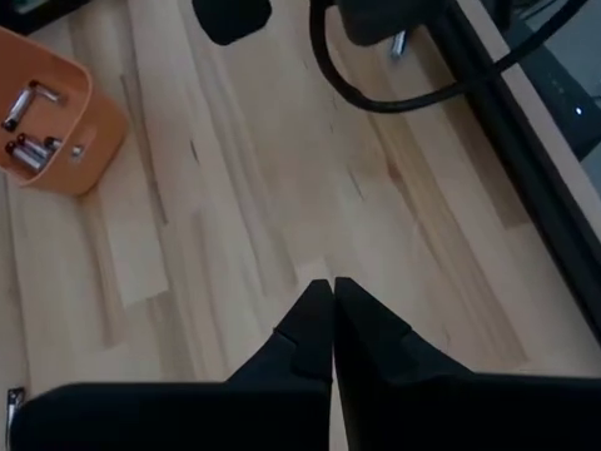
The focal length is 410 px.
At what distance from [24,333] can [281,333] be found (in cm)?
34.3

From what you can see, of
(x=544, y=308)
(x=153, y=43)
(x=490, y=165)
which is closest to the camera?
(x=544, y=308)

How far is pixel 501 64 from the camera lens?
0.910ft

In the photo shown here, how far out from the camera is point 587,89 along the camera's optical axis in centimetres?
112.8

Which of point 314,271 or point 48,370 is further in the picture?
point 48,370

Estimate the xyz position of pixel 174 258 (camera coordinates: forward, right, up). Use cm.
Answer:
(31.1, -9.7, -2.6)

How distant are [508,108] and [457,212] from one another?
0.074 meters

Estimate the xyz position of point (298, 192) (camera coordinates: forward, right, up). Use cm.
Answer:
(30.3, -0.2, 2.4)

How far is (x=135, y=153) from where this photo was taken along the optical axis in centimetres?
34.1

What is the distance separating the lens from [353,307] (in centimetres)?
8.6

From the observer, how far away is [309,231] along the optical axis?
0.965 ft

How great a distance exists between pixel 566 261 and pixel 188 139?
28.0 centimetres

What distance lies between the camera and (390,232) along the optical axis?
11.11 inches

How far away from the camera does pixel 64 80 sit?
36.4cm

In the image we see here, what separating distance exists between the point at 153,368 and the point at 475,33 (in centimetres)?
33.1

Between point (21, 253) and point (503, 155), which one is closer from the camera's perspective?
point (503, 155)

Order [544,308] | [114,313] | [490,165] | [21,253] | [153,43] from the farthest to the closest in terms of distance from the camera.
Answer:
[153,43] > [21,253] > [114,313] > [490,165] > [544,308]

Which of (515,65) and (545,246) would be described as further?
(515,65)

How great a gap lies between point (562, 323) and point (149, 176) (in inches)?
12.23

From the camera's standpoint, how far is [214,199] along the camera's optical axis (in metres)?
0.316

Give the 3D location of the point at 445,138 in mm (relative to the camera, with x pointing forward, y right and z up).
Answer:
(290, 100, 61)

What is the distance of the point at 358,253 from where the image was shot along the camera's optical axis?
28.3cm

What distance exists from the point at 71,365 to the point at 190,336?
103 mm
